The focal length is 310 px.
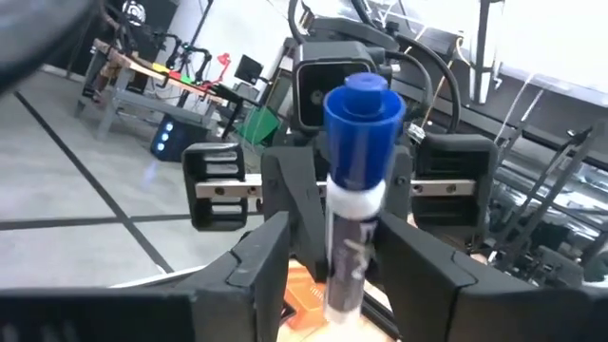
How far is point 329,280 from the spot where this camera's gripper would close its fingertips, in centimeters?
2.2

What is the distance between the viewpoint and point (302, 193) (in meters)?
0.153

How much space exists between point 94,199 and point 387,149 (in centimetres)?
253.3

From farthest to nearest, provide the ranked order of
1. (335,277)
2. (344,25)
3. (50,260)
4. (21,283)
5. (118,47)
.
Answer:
(118,47), (50,260), (21,283), (344,25), (335,277)

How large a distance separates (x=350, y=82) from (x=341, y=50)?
5.33 inches

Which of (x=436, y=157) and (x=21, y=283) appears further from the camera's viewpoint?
(x=21, y=283)

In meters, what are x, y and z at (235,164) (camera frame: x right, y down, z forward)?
(-0.045, -0.006, 0.196)

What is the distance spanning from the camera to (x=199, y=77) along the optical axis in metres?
3.754

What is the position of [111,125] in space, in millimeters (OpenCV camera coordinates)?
(-2283, -564, 3585)

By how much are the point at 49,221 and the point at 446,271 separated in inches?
87.05

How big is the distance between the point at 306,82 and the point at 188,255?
2.166 meters

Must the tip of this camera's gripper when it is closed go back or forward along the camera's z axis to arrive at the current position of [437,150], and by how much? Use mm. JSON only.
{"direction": "forward", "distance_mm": 70}

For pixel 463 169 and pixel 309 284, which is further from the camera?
pixel 309 284

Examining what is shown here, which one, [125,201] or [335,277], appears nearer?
[335,277]

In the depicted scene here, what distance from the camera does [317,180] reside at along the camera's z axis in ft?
0.633

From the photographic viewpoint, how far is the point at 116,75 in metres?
3.213

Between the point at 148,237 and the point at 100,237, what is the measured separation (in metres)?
0.304

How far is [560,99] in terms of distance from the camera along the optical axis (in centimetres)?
371.1

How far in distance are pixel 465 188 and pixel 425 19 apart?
4661mm

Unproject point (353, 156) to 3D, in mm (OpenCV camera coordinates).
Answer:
(12, -4, 76)

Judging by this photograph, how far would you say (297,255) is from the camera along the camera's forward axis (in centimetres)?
14.1

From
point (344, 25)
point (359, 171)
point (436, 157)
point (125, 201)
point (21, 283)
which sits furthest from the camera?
point (125, 201)

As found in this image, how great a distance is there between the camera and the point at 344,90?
0.073 meters

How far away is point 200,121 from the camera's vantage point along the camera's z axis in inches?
150.67

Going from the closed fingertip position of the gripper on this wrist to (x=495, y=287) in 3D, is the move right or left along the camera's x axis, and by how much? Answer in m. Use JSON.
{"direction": "right", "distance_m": 0.026}

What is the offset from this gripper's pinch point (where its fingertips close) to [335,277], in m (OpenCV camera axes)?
(0.001, 0.019, 0.002)

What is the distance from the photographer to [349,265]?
4.13 inches
